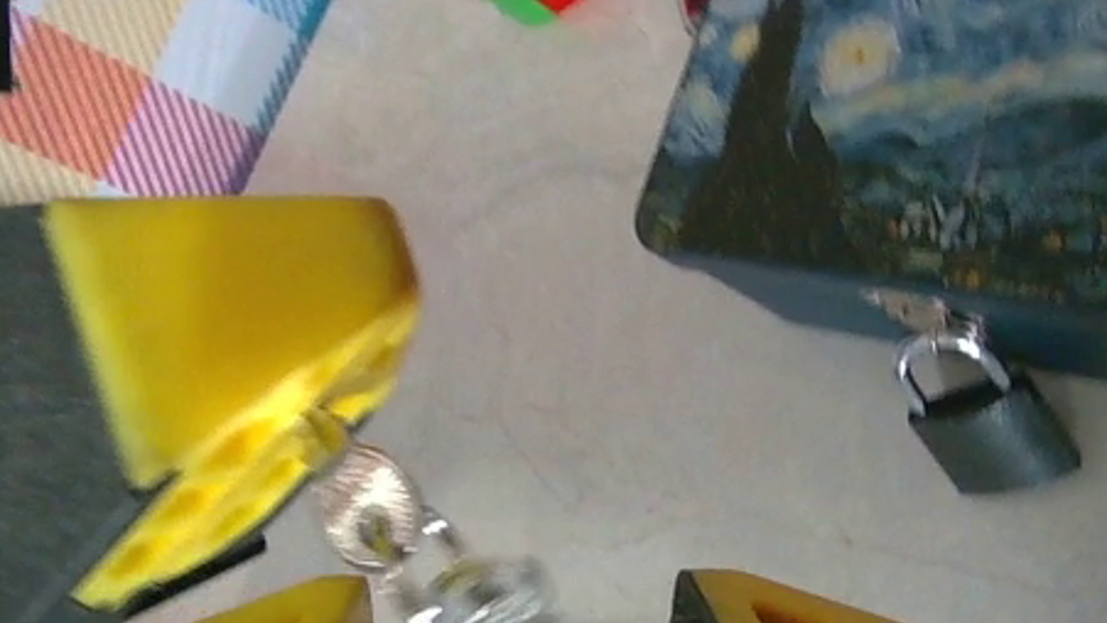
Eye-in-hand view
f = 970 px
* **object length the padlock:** 48 mm
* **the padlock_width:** 31 mm
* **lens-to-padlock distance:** 241 mm
